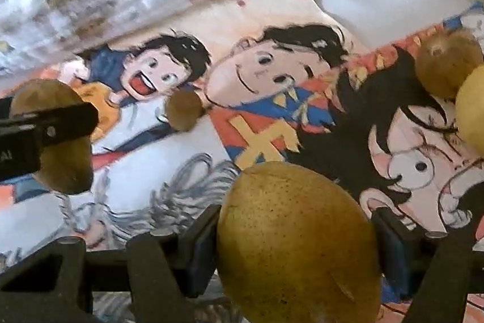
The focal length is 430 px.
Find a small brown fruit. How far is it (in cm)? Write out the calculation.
Pixel: (183, 111)
Edge pixels: (169, 123), (198, 94)
Size in the image = √((198 − 169)² + (123 − 94)²) = 41 px
Physical size ≈ 2.8 cm
Distance = focal length × physical size ÷ size in the image = 430 × 2.8 ÷ 41 = 29.4 cm
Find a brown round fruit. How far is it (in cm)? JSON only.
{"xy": [448, 63], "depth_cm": 26.2}
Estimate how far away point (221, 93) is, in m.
0.32
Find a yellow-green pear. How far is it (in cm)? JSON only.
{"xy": [297, 248], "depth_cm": 10.4}
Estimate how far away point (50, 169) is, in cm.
19.5
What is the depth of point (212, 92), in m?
0.32
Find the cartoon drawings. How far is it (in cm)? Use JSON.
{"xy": [271, 86], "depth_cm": 31.4}
